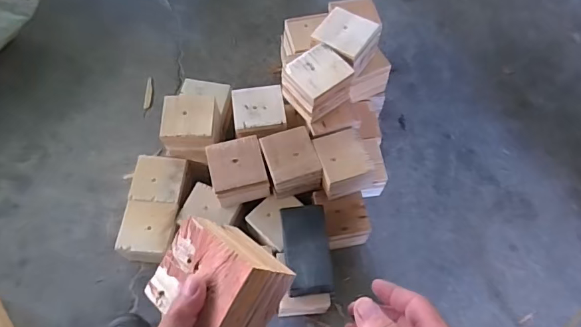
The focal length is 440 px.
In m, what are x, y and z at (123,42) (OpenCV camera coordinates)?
(-0.414, -0.299, 1.083)

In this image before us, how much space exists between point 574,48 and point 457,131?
39.6cm

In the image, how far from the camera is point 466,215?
0.85 meters

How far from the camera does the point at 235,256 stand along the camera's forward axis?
1.219ft

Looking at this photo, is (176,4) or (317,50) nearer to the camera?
(317,50)

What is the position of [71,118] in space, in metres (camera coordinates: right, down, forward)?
(-0.492, -0.101, 0.981)

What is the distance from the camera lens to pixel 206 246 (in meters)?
0.39

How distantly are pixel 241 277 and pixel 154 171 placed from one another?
1.683 ft

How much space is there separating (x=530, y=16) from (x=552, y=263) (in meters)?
0.64

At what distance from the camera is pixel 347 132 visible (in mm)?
783

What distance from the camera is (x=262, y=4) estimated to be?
111.1 cm

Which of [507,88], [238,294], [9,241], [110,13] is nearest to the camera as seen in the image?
[238,294]

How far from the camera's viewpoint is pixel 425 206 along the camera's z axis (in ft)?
2.77

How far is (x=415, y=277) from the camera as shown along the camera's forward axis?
779mm

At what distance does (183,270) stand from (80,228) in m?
0.57

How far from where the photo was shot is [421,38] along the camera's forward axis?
1057 mm

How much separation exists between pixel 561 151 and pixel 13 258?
1115mm

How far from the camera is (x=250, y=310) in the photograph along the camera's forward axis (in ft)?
1.26

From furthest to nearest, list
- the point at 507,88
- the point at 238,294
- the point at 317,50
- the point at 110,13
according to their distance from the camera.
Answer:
the point at 110,13, the point at 507,88, the point at 317,50, the point at 238,294

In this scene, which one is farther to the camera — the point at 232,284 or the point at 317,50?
the point at 317,50

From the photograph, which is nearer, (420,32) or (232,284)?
(232,284)

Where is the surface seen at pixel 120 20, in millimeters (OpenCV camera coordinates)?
(-434, -366, 1115)

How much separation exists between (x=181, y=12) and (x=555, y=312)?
105.8 centimetres
